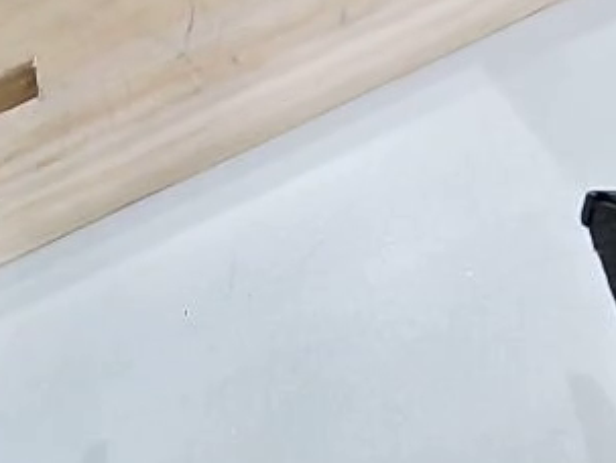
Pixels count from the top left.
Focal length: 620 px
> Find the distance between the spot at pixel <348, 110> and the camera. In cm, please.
Somewhere near 14.5 cm.
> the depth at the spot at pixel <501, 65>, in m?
Estimated at 0.142 m.
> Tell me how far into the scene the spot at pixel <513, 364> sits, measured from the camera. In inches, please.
It's about 4.6 in away.
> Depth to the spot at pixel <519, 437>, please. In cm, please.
Around 11.1 cm.
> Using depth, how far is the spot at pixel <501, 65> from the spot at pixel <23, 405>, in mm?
approx 129 mm
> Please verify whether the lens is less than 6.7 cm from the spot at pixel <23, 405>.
No
